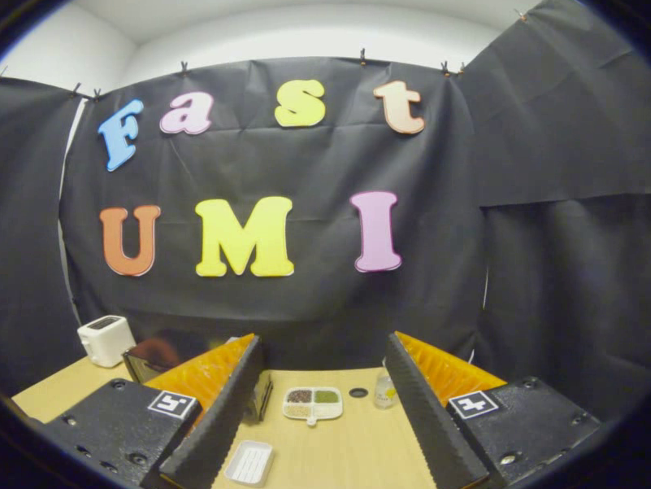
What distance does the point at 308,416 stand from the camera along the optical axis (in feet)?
1.721

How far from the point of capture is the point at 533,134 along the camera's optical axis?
53.6cm

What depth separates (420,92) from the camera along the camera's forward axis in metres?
0.853

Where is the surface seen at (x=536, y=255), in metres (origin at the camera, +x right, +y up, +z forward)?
(0.649, -0.045, 0.608)

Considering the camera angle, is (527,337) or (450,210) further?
(450,210)

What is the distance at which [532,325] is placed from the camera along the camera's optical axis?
23.41 inches

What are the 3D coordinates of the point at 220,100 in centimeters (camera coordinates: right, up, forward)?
(-42.6, 65.9, 83.7)

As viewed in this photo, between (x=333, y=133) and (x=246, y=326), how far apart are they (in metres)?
0.853

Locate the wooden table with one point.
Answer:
(352, 460)

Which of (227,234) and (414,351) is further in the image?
(227,234)

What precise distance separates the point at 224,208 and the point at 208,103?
20.39 inches

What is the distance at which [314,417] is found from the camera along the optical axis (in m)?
0.520

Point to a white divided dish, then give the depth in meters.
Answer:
(312, 403), 0.586 meters

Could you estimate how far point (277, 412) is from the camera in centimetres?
55.3

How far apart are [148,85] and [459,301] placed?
1.769 meters

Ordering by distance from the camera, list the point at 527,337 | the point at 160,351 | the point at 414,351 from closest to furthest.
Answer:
the point at 414,351
the point at 160,351
the point at 527,337

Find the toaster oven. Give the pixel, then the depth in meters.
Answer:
[158,364], 0.453 meters

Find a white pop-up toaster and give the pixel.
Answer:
[106,339]

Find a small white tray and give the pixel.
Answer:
(249, 462)

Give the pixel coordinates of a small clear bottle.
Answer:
(384, 389)

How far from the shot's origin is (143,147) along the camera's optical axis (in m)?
0.822

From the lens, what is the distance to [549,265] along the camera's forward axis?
1.811 feet

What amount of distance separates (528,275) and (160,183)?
1356 millimetres
